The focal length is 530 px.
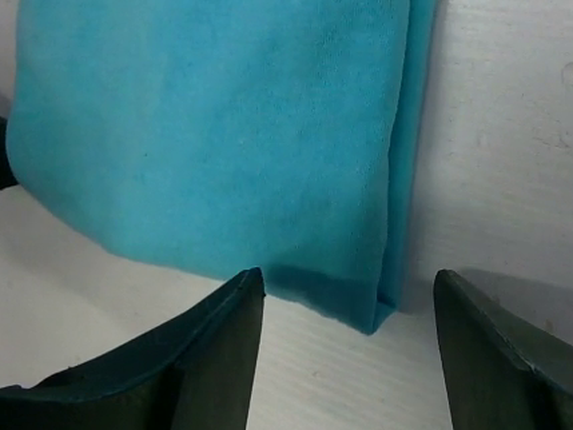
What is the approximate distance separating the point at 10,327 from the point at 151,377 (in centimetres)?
28.7

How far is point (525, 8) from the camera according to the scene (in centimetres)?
12.2

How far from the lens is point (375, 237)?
0.144 metres

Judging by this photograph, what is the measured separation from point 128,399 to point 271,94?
0.336ft

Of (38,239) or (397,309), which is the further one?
(38,239)

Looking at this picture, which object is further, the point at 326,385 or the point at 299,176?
the point at 326,385

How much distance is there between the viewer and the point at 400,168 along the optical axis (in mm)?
147

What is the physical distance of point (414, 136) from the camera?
14.4 cm

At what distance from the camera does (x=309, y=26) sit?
0.137 m

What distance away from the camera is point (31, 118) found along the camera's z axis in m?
0.226

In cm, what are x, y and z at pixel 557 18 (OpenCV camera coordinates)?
(6.4, -4.7, 11.8)

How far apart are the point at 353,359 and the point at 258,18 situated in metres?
0.112

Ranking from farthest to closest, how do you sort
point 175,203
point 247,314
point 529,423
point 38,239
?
point 38,239, point 175,203, point 247,314, point 529,423

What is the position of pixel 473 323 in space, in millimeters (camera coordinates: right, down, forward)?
(38, 22, 103)

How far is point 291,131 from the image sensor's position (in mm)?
149

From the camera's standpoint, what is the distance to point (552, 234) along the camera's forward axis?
13.0 cm

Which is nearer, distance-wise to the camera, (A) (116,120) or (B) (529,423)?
(B) (529,423)

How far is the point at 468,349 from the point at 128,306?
0.178m

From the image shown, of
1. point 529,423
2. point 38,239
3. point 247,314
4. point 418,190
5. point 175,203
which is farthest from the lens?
point 38,239

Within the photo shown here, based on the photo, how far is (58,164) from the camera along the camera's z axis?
0.226 metres

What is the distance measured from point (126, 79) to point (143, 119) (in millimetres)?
16

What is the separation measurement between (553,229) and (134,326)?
0.188 metres

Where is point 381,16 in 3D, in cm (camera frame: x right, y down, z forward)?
(2.4, -5.0, 13.1)
